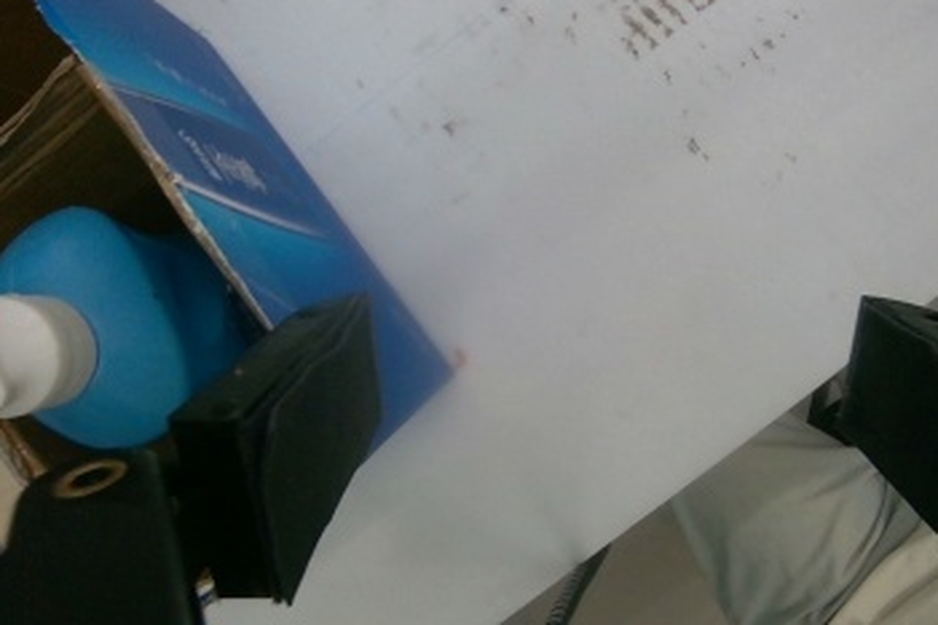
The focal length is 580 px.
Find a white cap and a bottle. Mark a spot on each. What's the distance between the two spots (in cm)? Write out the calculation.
White cap: at (38, 336), depth: about 15.2 cm
Bottle: at (113, 328), depth: about 17.3 cm
Offset across the image: about 0.4 cm
Depth offset = 17.3 - 15.2 = 2.1 cm
Distance = sqrt(offset across the image^2 + depth offset^2) = sqrt(0.4^2 + 2.1^2) = 2.1 cm
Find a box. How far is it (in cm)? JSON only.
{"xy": [138, 138], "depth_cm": 18.0}
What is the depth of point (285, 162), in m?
0.312
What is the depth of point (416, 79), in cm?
34.0
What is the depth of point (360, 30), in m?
0.338
